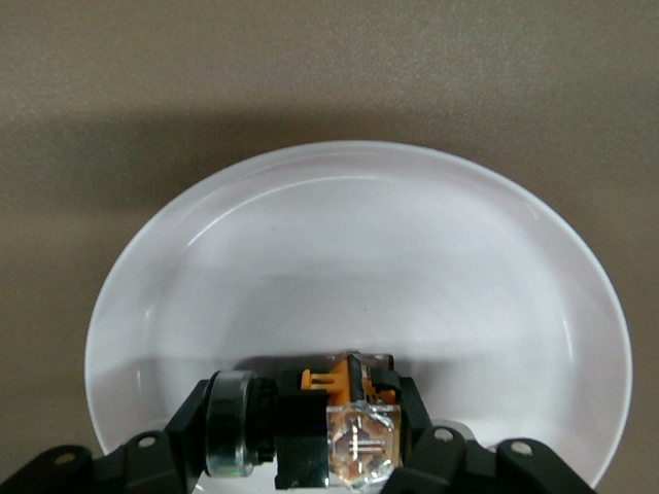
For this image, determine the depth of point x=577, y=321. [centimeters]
13.8 centimeters.

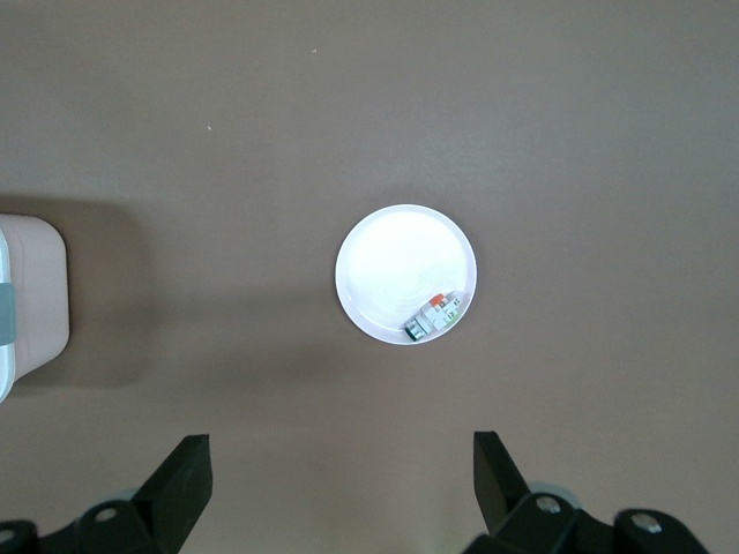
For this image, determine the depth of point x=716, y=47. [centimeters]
56.2 centimeters.

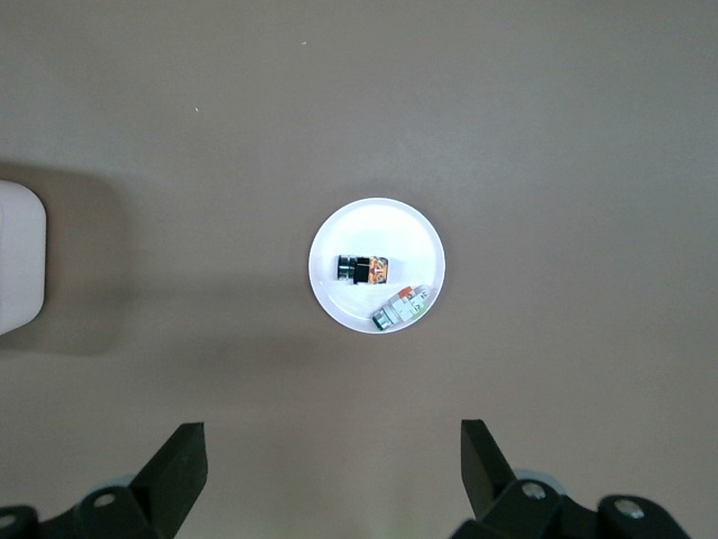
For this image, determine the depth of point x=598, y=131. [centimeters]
58.6 centimeters.

